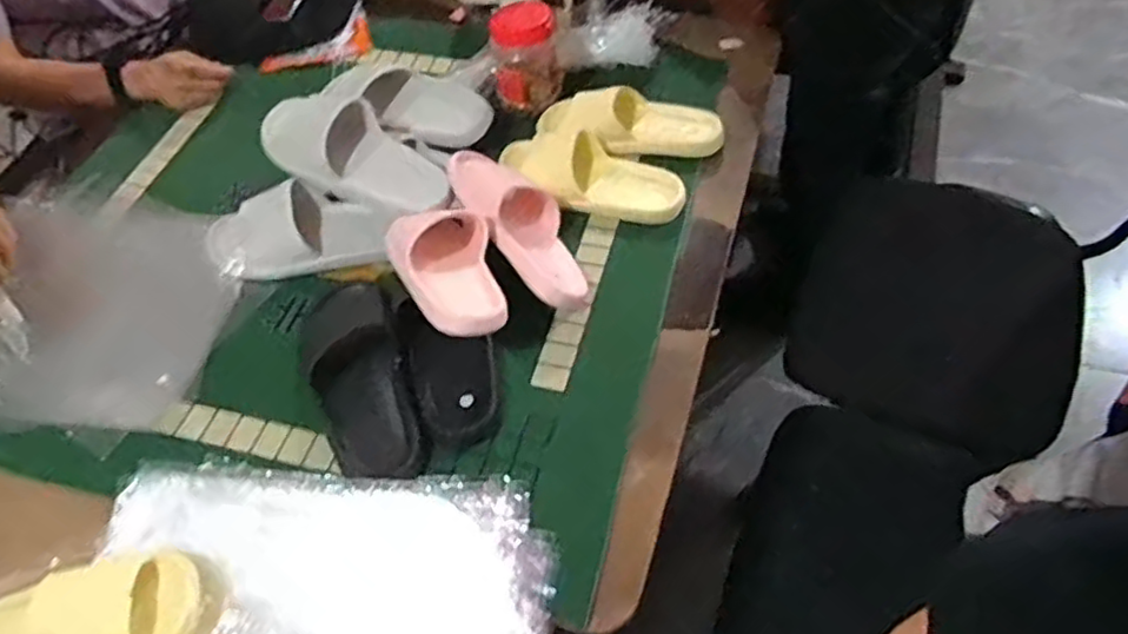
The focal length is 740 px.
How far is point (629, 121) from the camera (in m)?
0.997
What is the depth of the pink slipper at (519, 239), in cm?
90.0
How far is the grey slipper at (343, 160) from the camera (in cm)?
95.6
